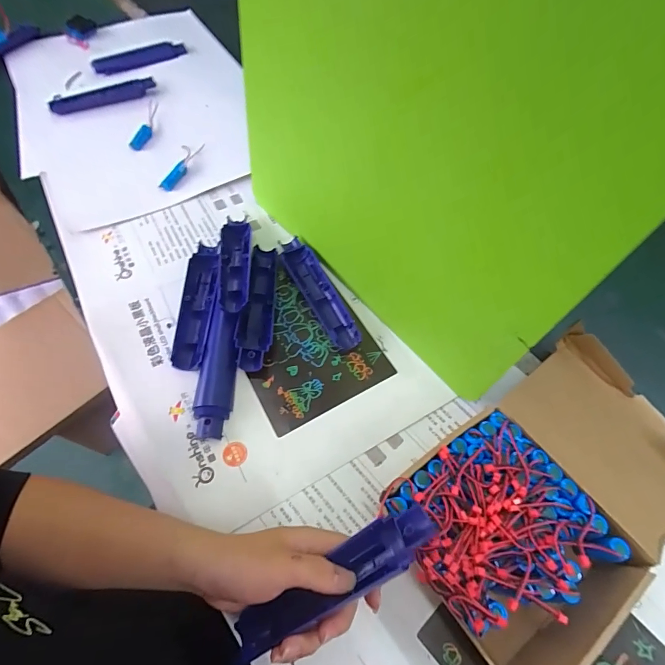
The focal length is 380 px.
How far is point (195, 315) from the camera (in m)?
0.421
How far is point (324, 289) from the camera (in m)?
0.448
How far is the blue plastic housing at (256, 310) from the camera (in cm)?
44.3
